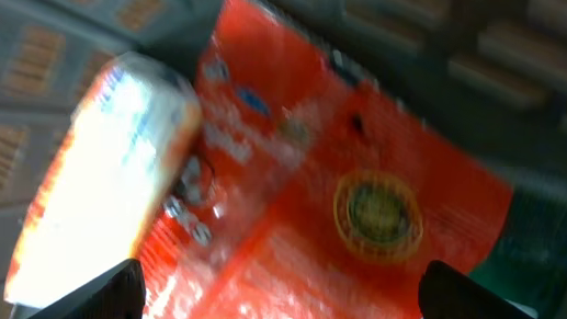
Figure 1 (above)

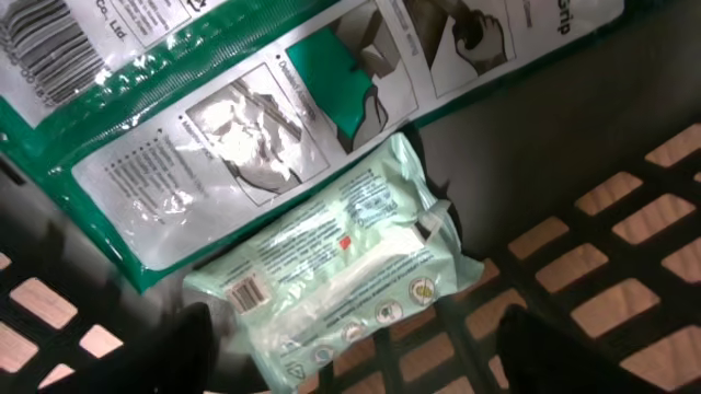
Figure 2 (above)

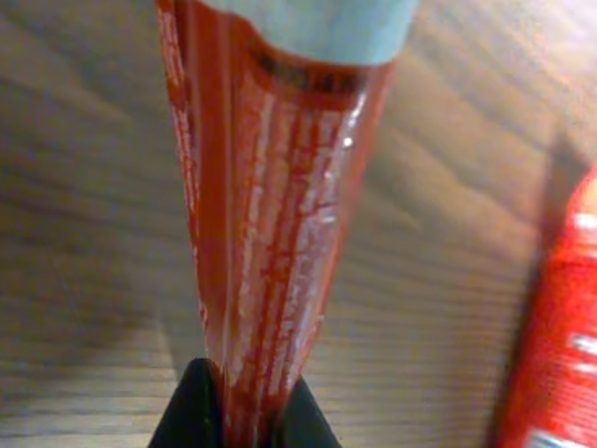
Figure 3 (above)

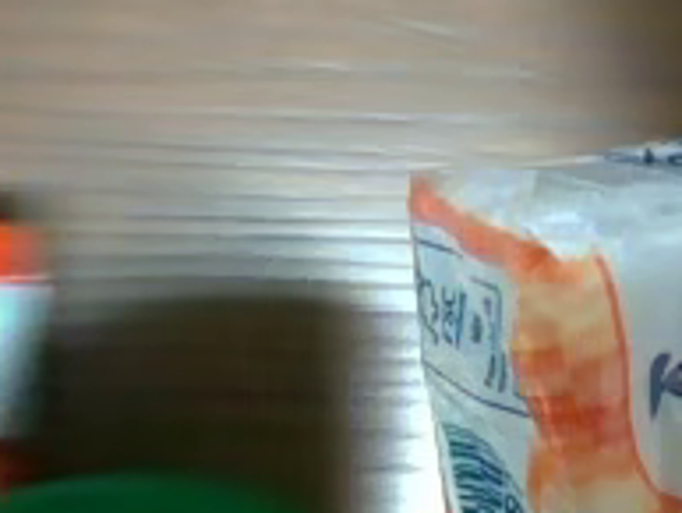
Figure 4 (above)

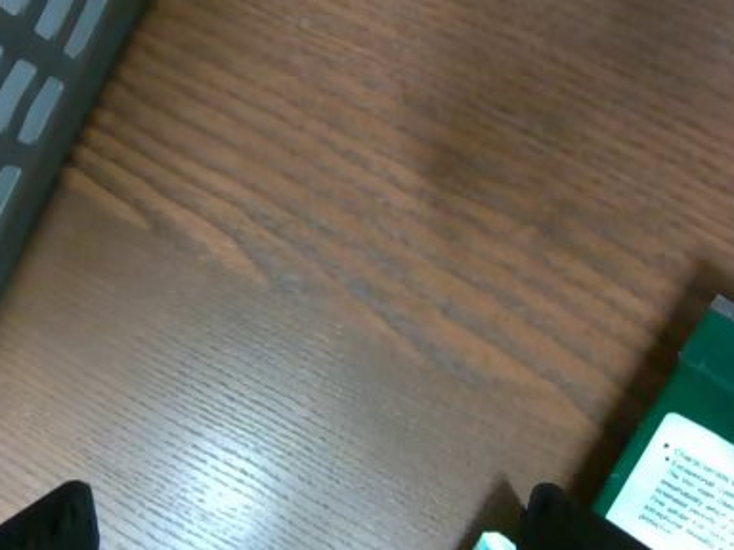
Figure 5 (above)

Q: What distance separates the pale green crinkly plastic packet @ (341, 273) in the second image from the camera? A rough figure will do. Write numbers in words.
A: One hundred sixty-six millimetres
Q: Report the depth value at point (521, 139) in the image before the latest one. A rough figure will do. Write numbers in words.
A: One hundred sixty-nine millimetres
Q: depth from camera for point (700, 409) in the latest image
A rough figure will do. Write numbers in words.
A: Two hundred twenty-nine millimetres
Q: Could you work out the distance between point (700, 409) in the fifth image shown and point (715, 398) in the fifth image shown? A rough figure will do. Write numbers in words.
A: Seven millimetres
